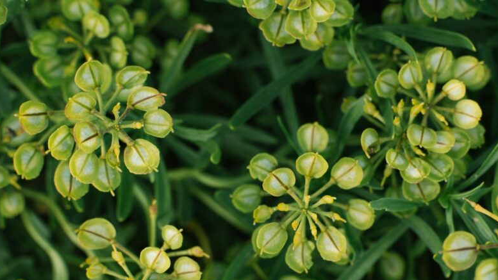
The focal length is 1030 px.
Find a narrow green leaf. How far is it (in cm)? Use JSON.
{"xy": [427, 34], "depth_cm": 16.5}
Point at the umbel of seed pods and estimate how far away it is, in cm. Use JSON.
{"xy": [93, 131], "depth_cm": 14.4}
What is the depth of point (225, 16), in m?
0.19
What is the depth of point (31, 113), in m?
0.15
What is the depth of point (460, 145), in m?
0.15
